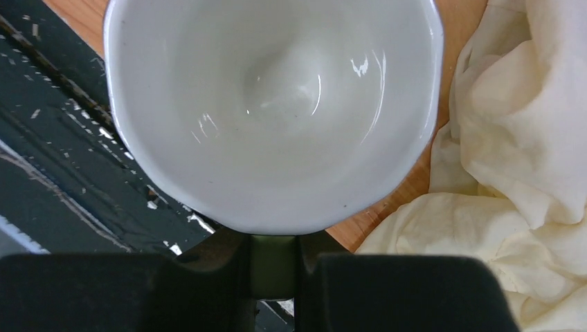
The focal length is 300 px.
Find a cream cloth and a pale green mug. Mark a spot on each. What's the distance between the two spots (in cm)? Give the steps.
Cream cloth: pixel (527, 138), depth ≈ 10.4 cm
Pale green mug: pixel (273, 104), depth ≈ 11.2 cm
Gap in the image plane ≈ 9.1 cm
Depth gap = 11.2 - 10.4 = 0.8 cm
Distance = √(gap in the image plane² + depth gap²) = √(9.1² + 0.8²) = 9.1 cm
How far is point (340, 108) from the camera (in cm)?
10.2
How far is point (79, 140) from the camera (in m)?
0.221
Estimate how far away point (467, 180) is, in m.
0.196
